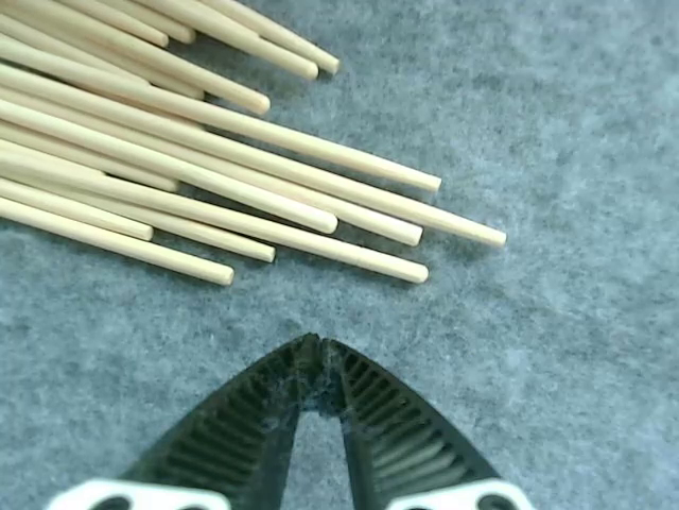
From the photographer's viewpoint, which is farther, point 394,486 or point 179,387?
point 179,387

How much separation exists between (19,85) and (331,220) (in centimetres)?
10.5

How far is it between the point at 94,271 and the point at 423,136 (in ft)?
0.351

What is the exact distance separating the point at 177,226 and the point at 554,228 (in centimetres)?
11.1

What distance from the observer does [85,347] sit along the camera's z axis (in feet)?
0.457

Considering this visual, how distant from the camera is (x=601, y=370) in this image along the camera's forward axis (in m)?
0.135

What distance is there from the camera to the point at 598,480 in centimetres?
13.1

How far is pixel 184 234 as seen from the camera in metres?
0.141

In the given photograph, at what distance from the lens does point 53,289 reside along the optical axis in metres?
0.142

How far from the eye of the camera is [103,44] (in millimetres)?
149

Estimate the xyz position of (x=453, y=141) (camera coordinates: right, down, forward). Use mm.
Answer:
(31, -35, 147)

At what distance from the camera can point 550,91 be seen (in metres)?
0.149

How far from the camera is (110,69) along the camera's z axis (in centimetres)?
14.9

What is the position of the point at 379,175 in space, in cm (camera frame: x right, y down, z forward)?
(0.8, -2.4, 14.3)

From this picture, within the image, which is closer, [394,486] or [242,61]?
[394,486]

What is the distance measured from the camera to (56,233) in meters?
0.143

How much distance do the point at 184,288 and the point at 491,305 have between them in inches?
3.55

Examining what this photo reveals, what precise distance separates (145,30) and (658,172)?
16.3 centimetres

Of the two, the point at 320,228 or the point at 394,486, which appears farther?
the point at 320,228

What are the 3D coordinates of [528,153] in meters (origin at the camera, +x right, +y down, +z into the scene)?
(0.054, -0.031, 0.146)
